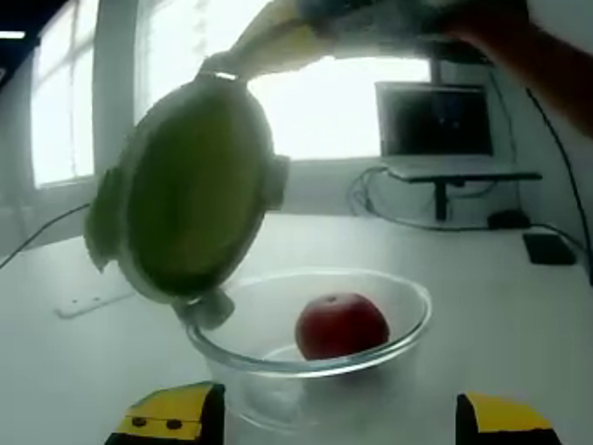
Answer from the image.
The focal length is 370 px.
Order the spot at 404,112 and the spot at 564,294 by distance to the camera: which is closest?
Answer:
The spot at 404,112 and the spot at 564,294 differ in depth, and the closer of them is the spot at 564,294.
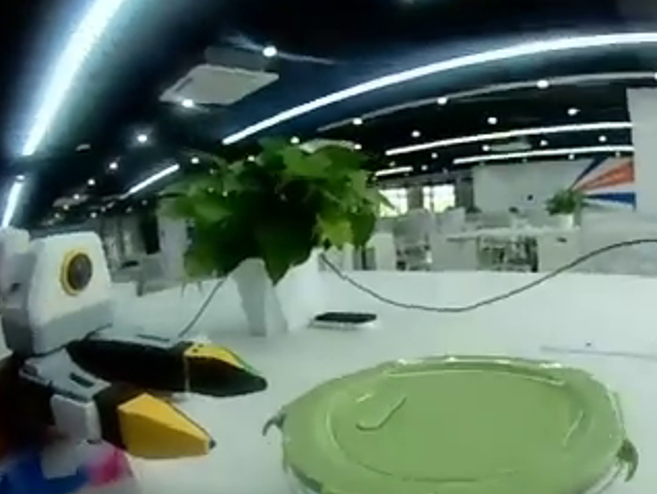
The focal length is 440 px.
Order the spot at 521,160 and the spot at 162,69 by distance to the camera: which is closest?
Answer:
The spot at 521,160 and the spot at 162,69 differ in depth, and the closer of them is the spot at 162,69.
